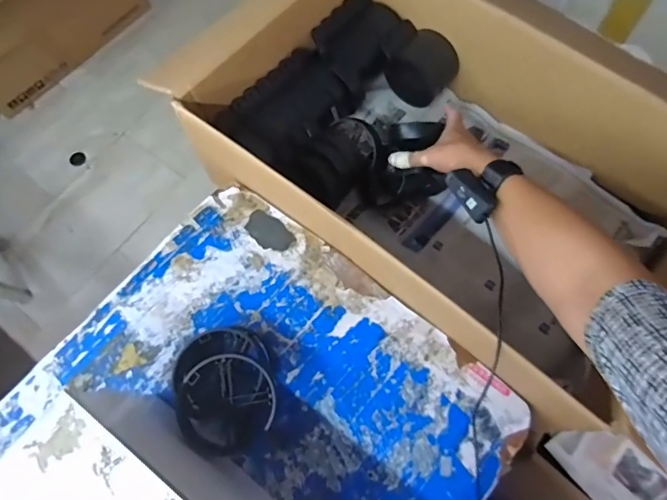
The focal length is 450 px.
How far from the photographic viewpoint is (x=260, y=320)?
22.23 inches

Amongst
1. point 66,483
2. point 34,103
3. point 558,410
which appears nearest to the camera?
point 66,483

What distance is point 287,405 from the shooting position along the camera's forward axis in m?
0.531

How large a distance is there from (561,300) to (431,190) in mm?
319

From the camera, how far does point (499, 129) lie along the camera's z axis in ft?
2.422

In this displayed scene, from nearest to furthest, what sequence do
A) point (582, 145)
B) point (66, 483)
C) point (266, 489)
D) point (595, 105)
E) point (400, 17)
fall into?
point (66, 483) < point (266, 489) < point (595, 105) < point (582, 145) < point (400, 17)

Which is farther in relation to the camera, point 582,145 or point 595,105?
point 582,145

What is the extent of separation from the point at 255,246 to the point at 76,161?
127.0 centimetres

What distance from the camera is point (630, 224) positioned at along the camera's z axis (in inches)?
26.08

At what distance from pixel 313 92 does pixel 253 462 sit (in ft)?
1.717

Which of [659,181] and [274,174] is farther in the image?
[659,181]

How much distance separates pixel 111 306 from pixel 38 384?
0.120 metres

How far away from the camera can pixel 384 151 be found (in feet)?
2.341

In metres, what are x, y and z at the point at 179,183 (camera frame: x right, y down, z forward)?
(-0.526, -0.231, 1.593)

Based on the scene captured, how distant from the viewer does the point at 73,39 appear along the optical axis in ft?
5.380

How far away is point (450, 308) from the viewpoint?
47.7 centimetres

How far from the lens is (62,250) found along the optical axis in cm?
145.2

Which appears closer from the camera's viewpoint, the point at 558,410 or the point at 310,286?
the point at 558,410

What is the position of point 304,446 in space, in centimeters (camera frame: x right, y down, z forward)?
(-3.2, 22.3, 51.5)

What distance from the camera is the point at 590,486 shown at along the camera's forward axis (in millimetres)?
741

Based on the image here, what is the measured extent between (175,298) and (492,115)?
575 millimetres

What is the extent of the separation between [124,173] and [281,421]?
4.062ft

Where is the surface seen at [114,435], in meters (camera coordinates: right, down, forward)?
(-0.179, 0.154, 0.388)
